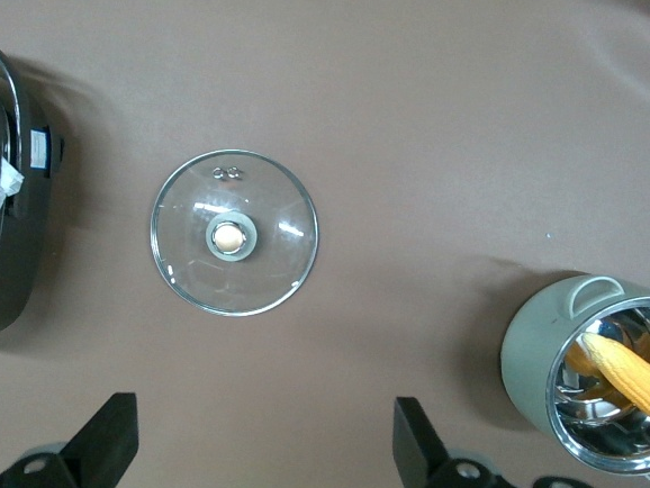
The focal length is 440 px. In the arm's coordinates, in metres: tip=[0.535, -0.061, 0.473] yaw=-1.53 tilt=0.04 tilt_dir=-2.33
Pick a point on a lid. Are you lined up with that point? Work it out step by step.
Lid: at (234, 223)
Going straight down, the gripper lands at: (279, 261)
Offset right in the image: about -0.059 m
Offset up in the image: about 0.058 m
Image right, in the arm's axes = (cos(yaw), sin(yaw)) = (cos(-1.53), sin(-1.53)) = (0.041, -0.999)
Image up, in the arm's axes = (-sin(yaw), cos(yaw)) = (0.999, 0.041)
Move = offset right * image right + offset up * image up = -0.059 * (0.041, -0.999) + 0.058 * (0.999, 0.041) = (0.056, 0.061) m
Target = tip + move = (0.535, -0.061) + (0.056, 0.061) = (0.591, 0.000) m
Distance to move = sqrt(0.056^2 + 0.061^2) = 0.083 m
Lined up (within 0.02 m)? 0.083 >= 0.02, so no
